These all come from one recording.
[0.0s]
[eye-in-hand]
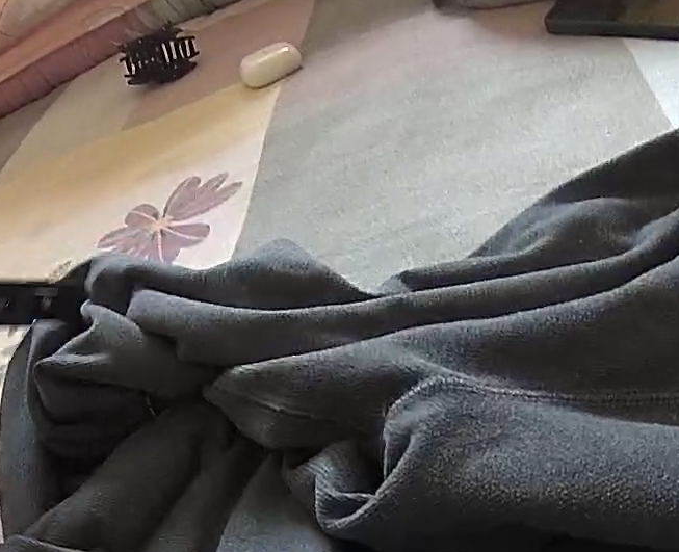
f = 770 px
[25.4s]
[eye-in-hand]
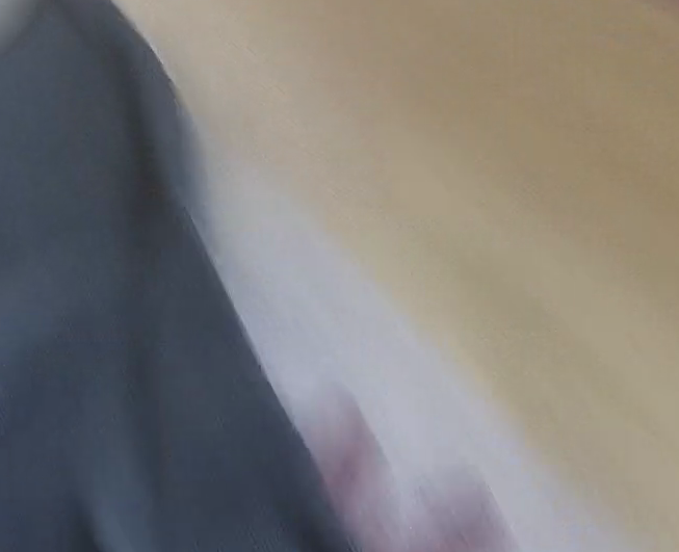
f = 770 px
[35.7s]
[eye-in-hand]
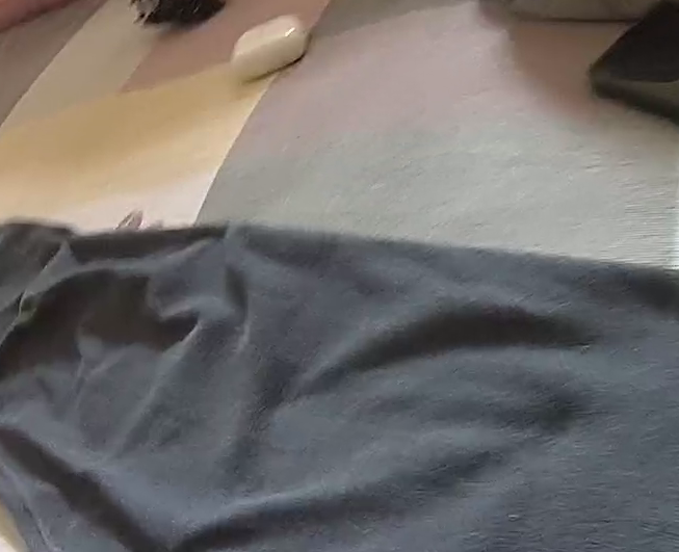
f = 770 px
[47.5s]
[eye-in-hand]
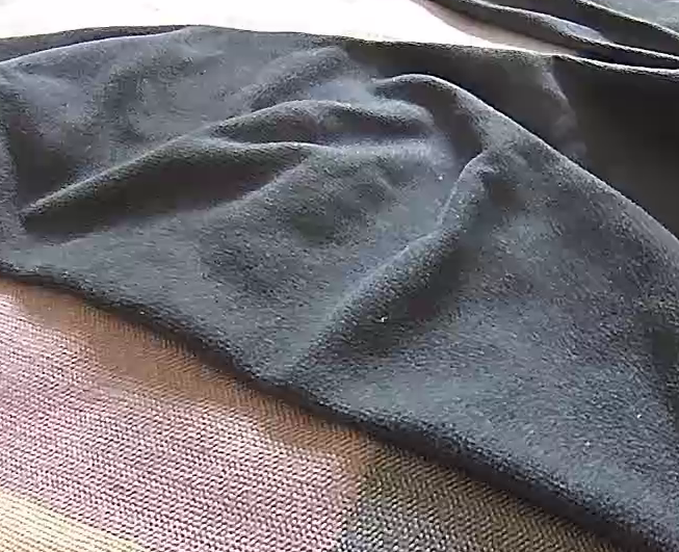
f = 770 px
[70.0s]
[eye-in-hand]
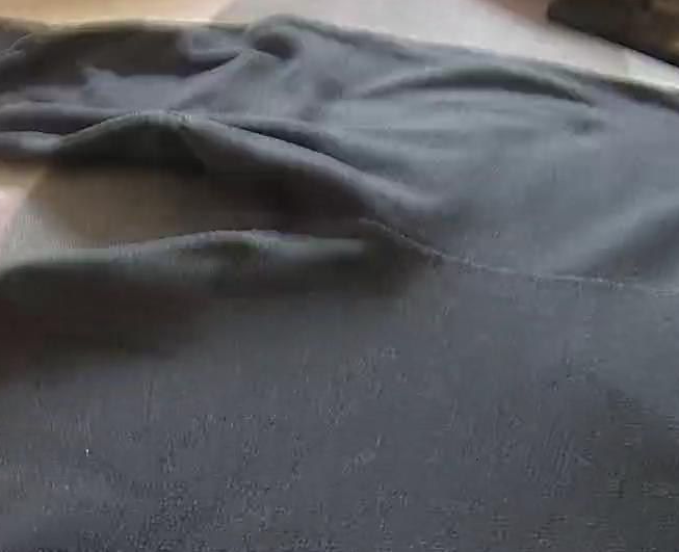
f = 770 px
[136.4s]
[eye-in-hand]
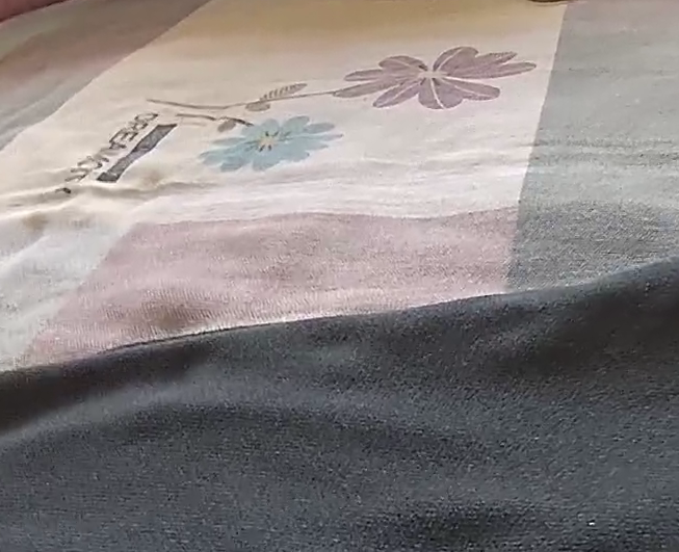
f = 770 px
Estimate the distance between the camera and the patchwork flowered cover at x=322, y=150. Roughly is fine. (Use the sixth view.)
38 cm
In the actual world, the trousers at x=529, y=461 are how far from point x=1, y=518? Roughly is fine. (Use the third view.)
25 cm
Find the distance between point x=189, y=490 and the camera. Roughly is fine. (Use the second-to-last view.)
17 cm
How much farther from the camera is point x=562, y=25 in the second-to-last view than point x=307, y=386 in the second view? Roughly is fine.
23 cm
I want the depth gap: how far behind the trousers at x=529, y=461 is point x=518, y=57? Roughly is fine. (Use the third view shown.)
15 cm
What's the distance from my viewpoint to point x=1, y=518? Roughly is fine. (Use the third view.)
33 cm
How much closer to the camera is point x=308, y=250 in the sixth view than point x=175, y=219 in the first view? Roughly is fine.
20 cm
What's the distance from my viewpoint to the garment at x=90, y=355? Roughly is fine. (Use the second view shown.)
26 cm
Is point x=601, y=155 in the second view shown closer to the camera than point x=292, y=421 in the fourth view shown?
no
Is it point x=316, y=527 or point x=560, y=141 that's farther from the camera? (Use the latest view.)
point x=560, y=141
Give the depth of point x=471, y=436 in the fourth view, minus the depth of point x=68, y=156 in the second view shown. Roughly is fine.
-13 cm
